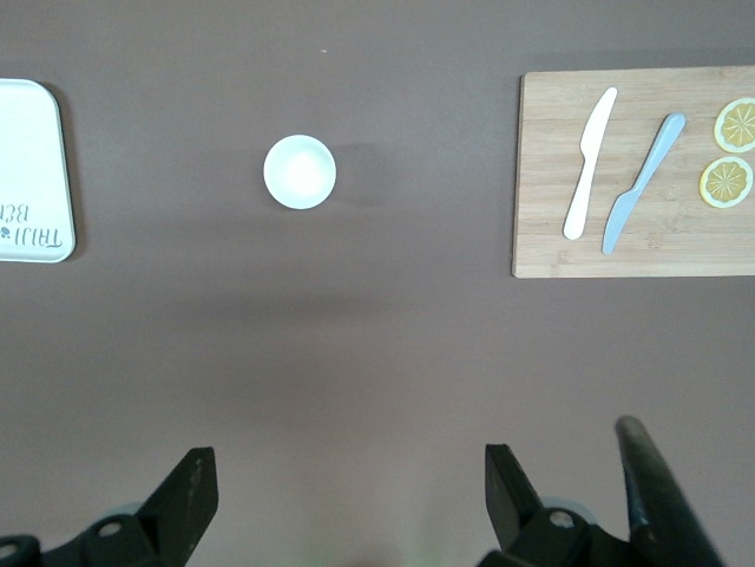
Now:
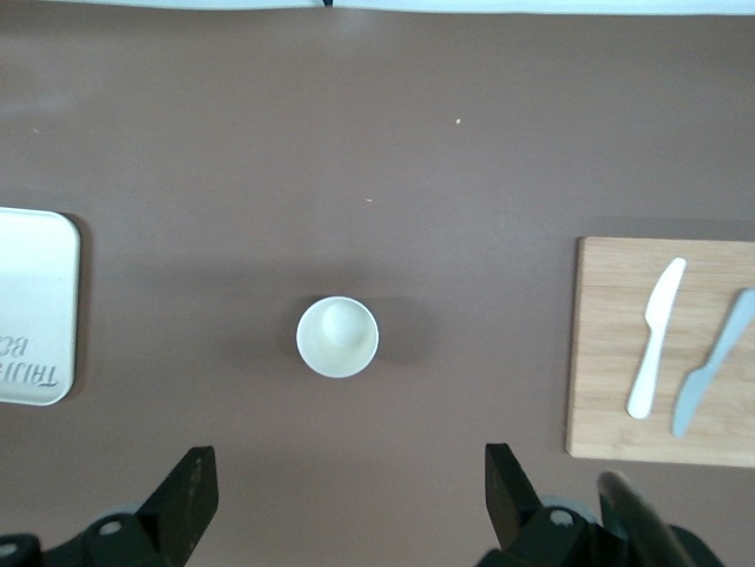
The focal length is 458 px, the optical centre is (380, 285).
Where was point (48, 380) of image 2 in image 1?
[54, 242]
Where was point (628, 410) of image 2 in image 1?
[564, 233]
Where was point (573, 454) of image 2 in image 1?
[518, 275]
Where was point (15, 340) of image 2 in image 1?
[17, 208]
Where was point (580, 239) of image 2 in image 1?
[522, 76]
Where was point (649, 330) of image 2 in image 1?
[583, 158]
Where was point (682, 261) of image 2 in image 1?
[614, 91]
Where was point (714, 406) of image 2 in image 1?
[639, 225]
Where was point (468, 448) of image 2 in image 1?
[427, 276]
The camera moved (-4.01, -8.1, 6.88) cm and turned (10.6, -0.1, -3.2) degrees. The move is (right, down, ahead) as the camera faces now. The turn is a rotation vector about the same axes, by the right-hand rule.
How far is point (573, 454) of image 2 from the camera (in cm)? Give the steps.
Same point in image 1: (518, 275)
Lens distortion: small
Without the rotation = (518, 275) rotated by (-10.6, 0.1, 3.2) degrees = (519, 368)
Disparity in y = 368 − 454 = -86 px
Pixels from centre = 368 − 285 = 83 px
Depth = (focal length × move down − pixels from centre × move ahead) / disparity = (458 × (-8.1) − 83 × 6.88) / (-86) = (-3709.8 − 571.04) / (-86) = -4280.84 / (-86) = 49.8 cm
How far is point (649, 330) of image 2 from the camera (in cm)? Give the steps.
Same point in image 1: (583, 158)
Lens distortion: small
Without the rotation = (583, 158) rotated by (-10.6, 0.1, 3.2) degrees = (582, 257)
Disparity in y = 257 − 330 = -73 px
Pixels from centre = 257 − 285 = -28 px
Depth = (focal length × move down − pixels from centre × move ahead) / disparity = (458 × (-8.1) − (-28) × 6.88) / (-73) = (-3709.8 − (-192.64)) / (-73) = -3517.16 / (-73) = 48.2 cm
